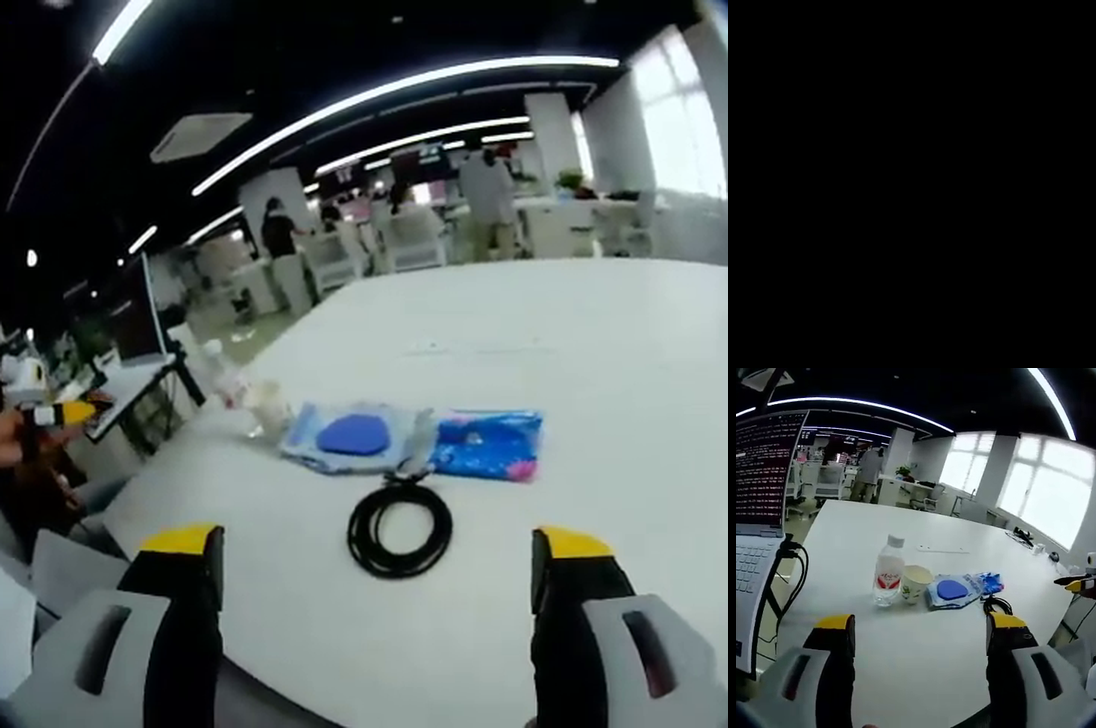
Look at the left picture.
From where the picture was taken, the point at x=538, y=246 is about 2.70 m away.
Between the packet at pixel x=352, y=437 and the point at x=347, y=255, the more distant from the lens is the point at x=347, y=255.
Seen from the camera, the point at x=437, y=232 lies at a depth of 2.55 m.
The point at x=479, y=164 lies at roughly 2.24 m from the camera.
